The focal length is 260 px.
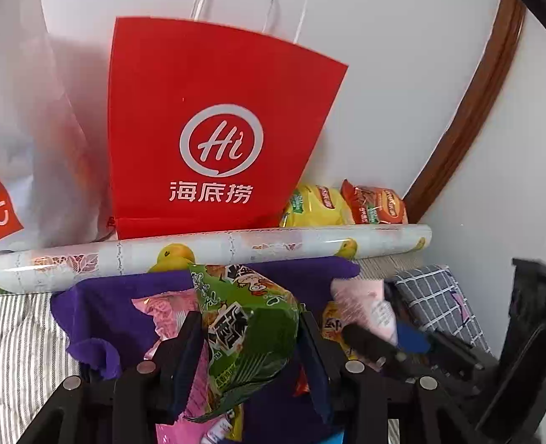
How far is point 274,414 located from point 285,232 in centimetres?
21.5

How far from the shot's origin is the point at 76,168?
0.21 metres

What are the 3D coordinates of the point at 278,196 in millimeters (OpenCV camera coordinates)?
(7, -32, 331)

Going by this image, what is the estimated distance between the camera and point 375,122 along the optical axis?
45.1 centimetres

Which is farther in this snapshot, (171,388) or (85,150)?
(85,150)

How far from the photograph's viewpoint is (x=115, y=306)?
8.41 inches

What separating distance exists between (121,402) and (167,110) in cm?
22.0

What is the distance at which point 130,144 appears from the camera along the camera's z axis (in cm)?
20.9

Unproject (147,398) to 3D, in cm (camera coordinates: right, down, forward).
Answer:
(-3.6, 5.1, 5.5)

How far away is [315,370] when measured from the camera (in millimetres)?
79

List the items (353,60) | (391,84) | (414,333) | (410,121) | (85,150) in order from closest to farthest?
(414,333)
(85,150)
(353,60)
(391,84)
(410,121)

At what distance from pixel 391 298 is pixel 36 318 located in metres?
0.51

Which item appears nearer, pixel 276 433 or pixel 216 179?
pixel 276 433

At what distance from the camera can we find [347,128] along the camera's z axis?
440 mm

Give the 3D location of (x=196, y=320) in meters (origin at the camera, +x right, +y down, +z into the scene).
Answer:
(-0.033, 0.042, 0.102)

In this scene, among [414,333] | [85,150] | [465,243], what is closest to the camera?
[414,333]

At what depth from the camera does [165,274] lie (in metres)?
0.25

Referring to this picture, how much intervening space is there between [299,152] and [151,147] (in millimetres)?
162

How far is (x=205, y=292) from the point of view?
114mm

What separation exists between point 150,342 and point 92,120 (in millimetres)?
286

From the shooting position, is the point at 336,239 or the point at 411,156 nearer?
the point at 336,239

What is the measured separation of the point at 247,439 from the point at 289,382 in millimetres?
79

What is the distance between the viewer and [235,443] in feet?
0.54
